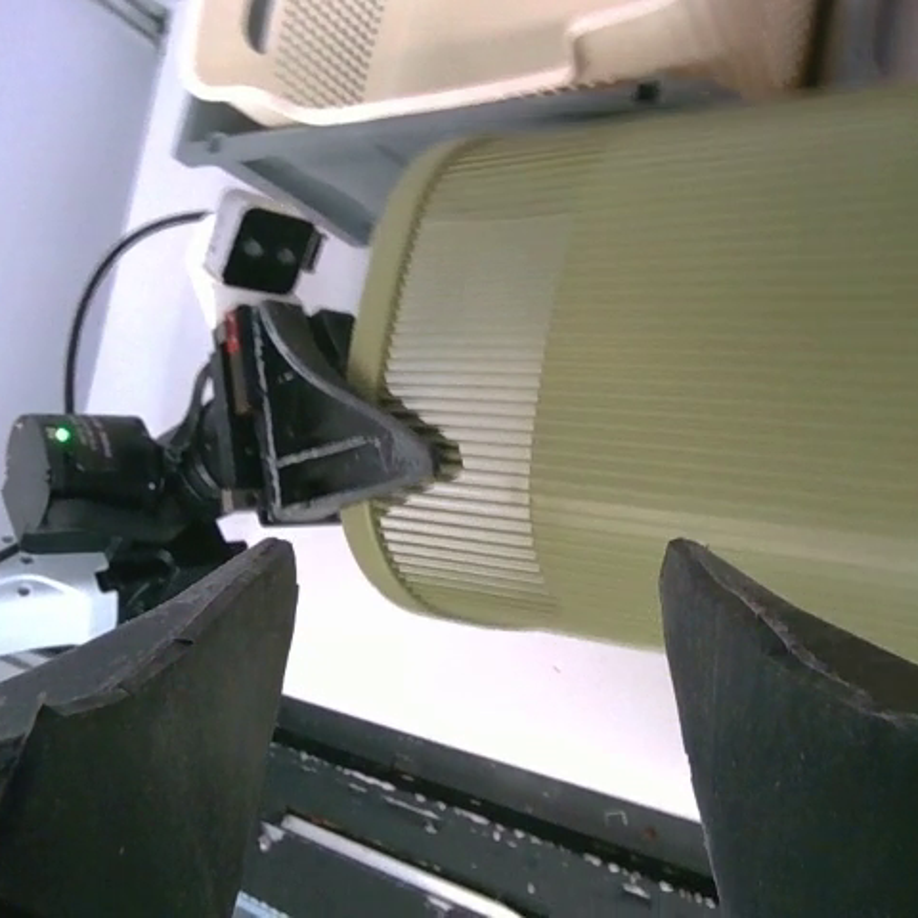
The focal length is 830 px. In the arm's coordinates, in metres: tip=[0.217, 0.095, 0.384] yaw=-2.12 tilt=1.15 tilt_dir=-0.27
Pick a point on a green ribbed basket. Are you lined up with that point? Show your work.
Green ribbed basket: at (848, 333)
Going straight down, the gripper lands at: (702, 577)
Gap right in the picture ~ 0.049 m
Gap up in the picture ~ 0.071 m
Picture right, in the arm's axes = (cos(yaw), sin(yaw)) = (cos(-2.12), sin(-2.12)) = (-0.522, -0.853)
Picture up, in the arm's axes = (-sin(yaw), cos(yaw)) = (0.853, -0.522)
Move = gap right * picture right + gap up * picture up = 0.049 * (-0.522, -0.853) + 0.071 * (0.853, -0.522) = (0.035, -0.079) m
New position = tip + move = (0.217, 0.095) + (0.035, -0.079) = (0.252, 0.016) m
Distance to move = sqrt(0.035**2 + (-0.079)**2) = 0.086 m
Lined up (within 0.02 m)? 0.086 >= 0.02, so no
